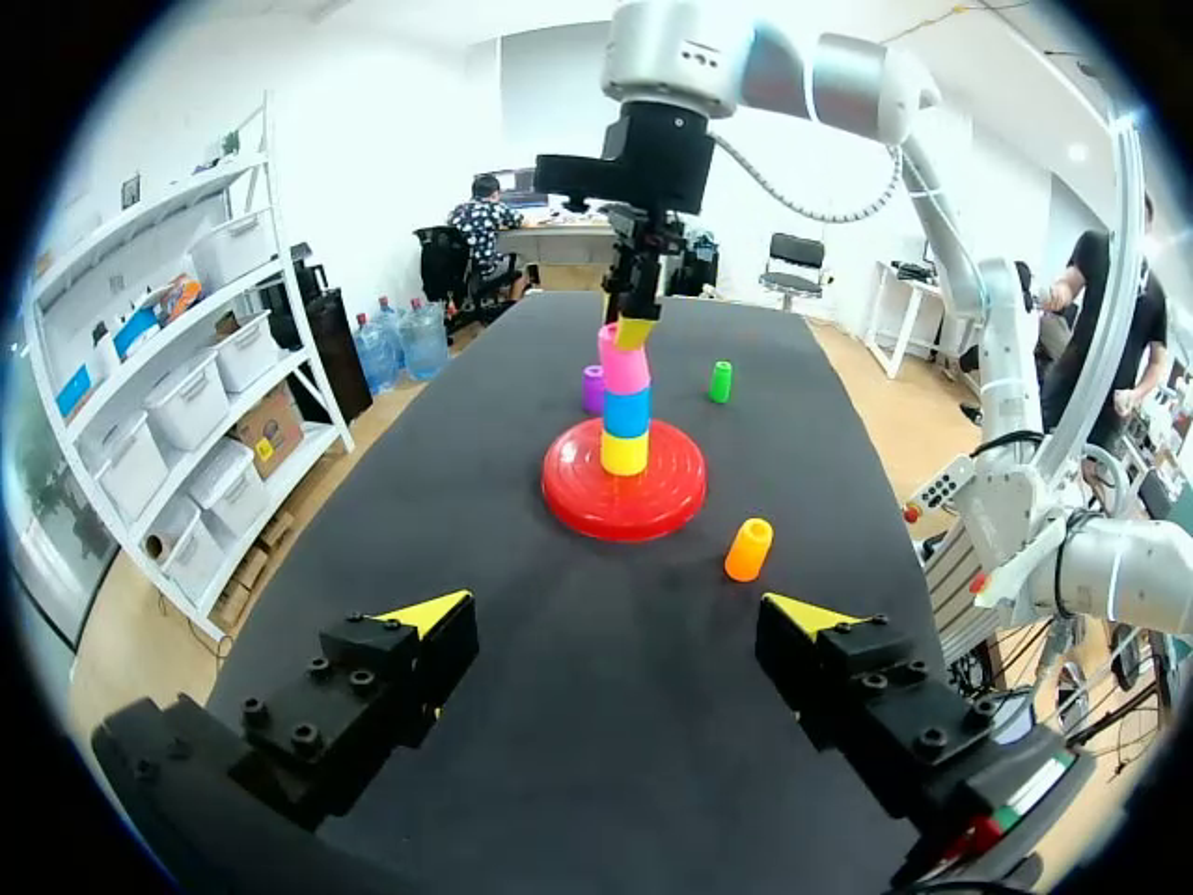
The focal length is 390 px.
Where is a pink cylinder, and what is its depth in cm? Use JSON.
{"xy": [623, 368], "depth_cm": 32.1}
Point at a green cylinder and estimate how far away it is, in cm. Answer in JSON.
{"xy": [722, 371], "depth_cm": 51.6}
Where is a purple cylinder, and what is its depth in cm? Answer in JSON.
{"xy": [589, 399], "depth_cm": 50.5}
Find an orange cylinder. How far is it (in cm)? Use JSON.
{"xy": [752, 545], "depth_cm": 29.5}
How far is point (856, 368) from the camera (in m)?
2.12
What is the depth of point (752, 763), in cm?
19.8
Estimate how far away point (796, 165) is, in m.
2.05
